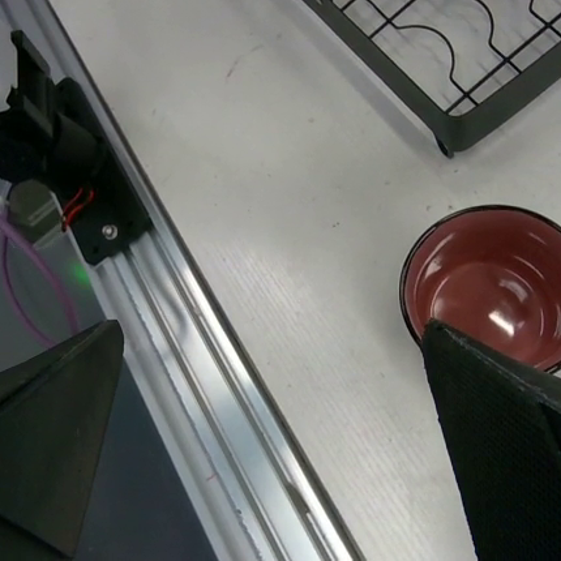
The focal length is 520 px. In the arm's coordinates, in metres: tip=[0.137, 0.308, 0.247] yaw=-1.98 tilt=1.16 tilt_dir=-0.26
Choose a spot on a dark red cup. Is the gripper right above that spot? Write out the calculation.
Dark red cup: at (499, 288)
Going straight down, the gripper lands at: (385, 361)
Offset right in the picture ≈ 0.076 m
Offset up in the picture ≈ 0.038 m
Picture right, in the arm's axes = (cos(yaw), sin(yaw)) = (cos(-1.98), sin(-1.98)) = (-0.398, -0.917)
Picture up, in the arm's axes = (-sin(yaw), cos(yaw)) = (0.917, -0.398)
Move = offset right * picture right + offset up * picture up = 0.076 * (-0.398, -0.917) + 0.038 * (0.917, -0.398) = (0.005, -0.085) m
Goal = tip + move = (0.137, 0.308) + (0.005, -0.085) = (0.142, 0.223) m
Length of the move = sqrt(0.005^2 + (-0.085)^2) = 0.085 m
Lined up (within 0.02 m)? 0.085 >= 0.02, so no
